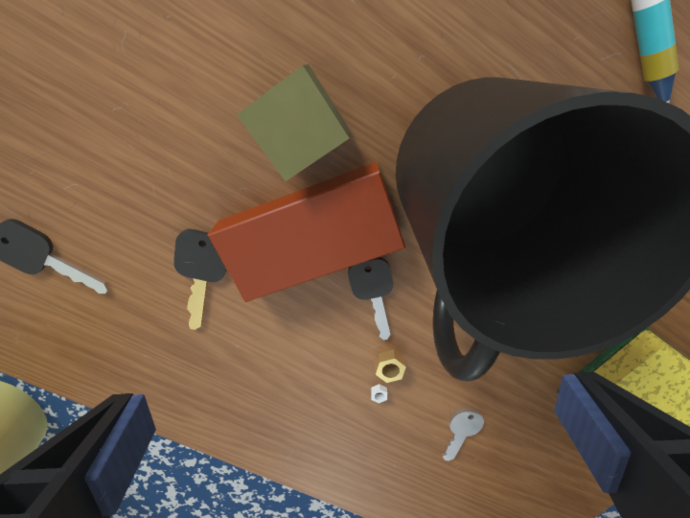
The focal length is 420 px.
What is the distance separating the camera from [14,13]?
17.6 centimetres

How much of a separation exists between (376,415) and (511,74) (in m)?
0.211

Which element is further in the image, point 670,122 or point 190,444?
point 190,444

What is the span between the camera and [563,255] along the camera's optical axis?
178 millimetres

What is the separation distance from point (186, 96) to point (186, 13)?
3.3 centimetres

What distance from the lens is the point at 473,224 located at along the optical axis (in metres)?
0.213

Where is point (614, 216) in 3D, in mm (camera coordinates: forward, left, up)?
(161, -103, 16)

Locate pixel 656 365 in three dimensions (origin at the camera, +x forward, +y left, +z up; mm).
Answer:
(226, -168, -57)

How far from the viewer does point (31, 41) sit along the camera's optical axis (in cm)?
18.1

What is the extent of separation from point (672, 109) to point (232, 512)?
13.87 inches

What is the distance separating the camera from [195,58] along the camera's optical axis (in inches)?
7.24

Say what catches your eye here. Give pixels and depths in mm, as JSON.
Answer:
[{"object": "block", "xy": [309, 233], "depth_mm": 198}, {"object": "mug", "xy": [546, 217], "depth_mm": 203}, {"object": "cube", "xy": [295, 122], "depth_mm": 165}, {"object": "key", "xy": [373, 288], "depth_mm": 230}, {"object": "nut", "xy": [393, 371], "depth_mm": 254}]

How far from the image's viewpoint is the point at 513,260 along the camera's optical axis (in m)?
0.195

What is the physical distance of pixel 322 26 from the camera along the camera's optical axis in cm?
17.9

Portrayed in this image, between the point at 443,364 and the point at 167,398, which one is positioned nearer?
the point at 443,364

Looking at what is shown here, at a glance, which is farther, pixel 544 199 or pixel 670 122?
pixel 544 199

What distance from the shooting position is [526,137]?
195mm

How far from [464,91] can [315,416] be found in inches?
8.32
